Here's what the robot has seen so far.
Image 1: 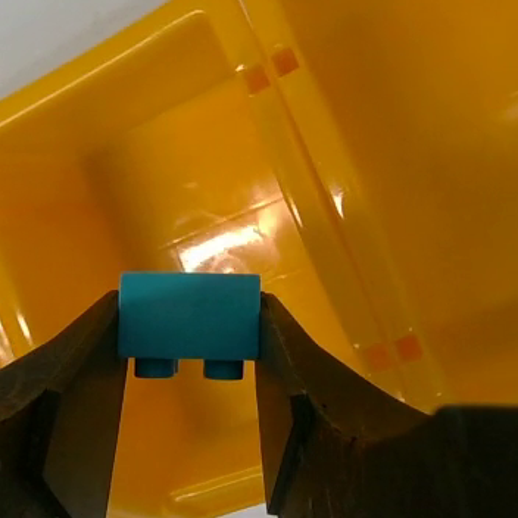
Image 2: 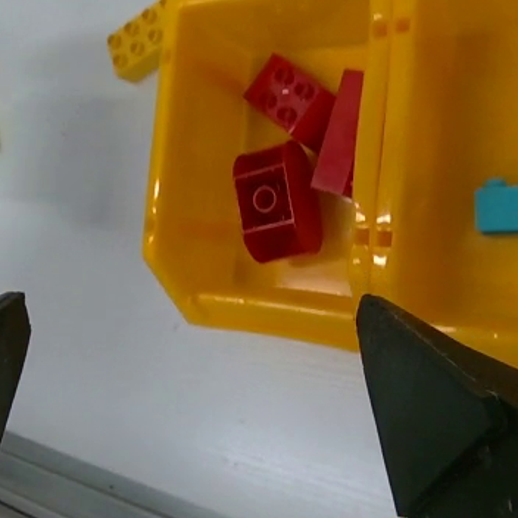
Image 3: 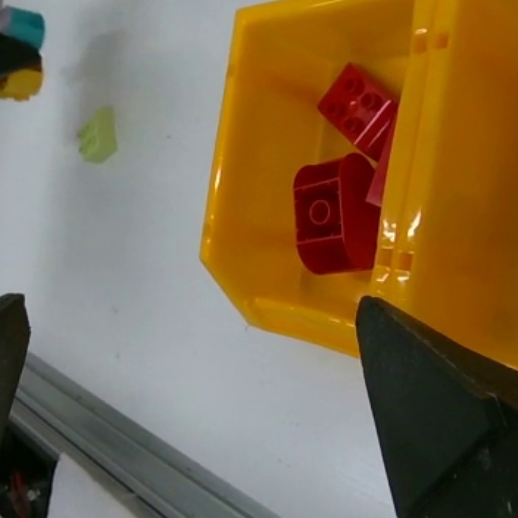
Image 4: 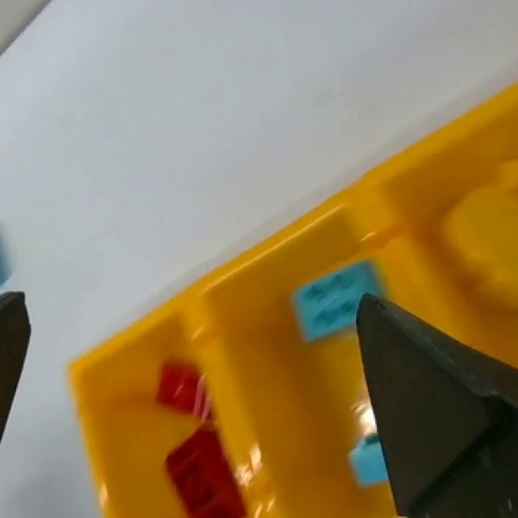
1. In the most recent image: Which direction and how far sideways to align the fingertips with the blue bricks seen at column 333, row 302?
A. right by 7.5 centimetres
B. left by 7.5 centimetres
A
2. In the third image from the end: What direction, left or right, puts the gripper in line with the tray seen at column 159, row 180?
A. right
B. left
B
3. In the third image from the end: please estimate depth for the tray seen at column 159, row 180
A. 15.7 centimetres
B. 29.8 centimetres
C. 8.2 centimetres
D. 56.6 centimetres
B
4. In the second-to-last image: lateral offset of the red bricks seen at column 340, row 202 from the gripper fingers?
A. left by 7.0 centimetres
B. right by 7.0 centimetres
B
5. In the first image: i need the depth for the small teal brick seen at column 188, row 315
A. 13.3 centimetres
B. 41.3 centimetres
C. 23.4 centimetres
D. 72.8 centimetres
A
